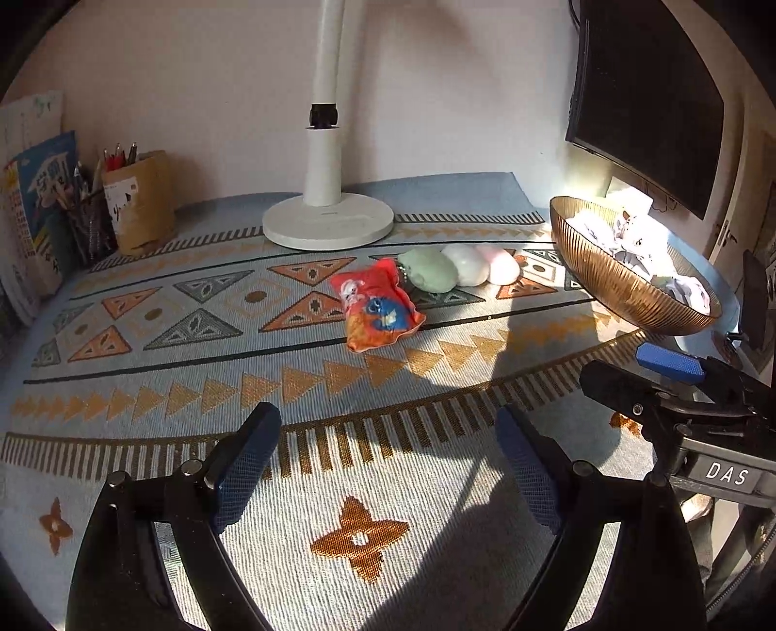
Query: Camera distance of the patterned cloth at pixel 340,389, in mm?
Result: That's 169 millimetres.
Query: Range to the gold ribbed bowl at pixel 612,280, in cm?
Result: Close to 20.5 centimetres.
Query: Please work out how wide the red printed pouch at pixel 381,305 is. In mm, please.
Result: I'd estimate 47 millimetres.
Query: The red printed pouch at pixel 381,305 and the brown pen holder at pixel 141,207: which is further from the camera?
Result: I think the brown pen holder.
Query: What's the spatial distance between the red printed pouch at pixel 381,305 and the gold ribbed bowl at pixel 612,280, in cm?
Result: My estimate is 20.5 centimetres.
